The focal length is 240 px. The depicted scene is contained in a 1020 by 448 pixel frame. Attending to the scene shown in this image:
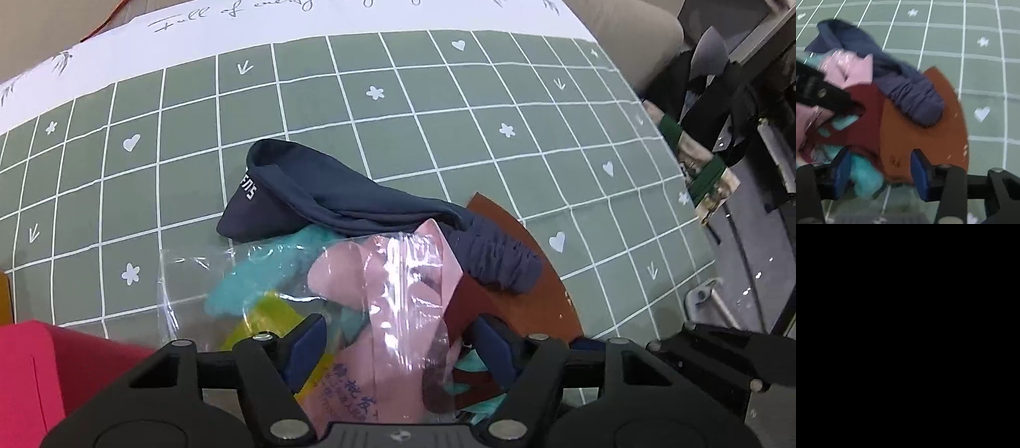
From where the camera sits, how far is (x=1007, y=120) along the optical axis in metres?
0.216

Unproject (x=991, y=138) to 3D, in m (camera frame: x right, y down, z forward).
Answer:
(0.077, 0.024, 0.210)

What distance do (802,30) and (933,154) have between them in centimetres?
27.4

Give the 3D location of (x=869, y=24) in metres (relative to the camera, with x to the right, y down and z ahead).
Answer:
(-0.051, -0.119, 0.311)

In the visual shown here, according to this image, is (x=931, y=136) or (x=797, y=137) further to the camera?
(x=931, y=136)

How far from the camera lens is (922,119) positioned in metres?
0.205

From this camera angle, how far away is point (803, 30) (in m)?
0.330

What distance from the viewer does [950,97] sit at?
230 mm

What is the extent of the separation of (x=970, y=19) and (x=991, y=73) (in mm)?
93

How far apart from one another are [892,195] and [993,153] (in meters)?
0.095

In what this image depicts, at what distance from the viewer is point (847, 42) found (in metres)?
0.260

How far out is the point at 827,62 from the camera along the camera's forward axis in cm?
21.1

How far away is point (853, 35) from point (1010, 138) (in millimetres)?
208

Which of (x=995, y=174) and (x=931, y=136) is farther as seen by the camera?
(x=931, y=136)

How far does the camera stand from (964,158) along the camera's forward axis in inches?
7.91

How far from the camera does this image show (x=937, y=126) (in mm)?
215

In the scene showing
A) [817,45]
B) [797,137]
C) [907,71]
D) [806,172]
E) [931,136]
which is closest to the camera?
[806,172]

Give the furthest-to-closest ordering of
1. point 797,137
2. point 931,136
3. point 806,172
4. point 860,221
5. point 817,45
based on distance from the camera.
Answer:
point 817,45 > point 931,136 > point 797,137 > point 806,172 > point 860,221

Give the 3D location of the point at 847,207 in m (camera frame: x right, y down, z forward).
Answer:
(-0.051, 0.084, 0.194)

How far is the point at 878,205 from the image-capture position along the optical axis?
193mm

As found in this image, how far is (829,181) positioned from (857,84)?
121mm

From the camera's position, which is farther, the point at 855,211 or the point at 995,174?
the point at 855,211

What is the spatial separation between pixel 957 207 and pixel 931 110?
0.457 feet
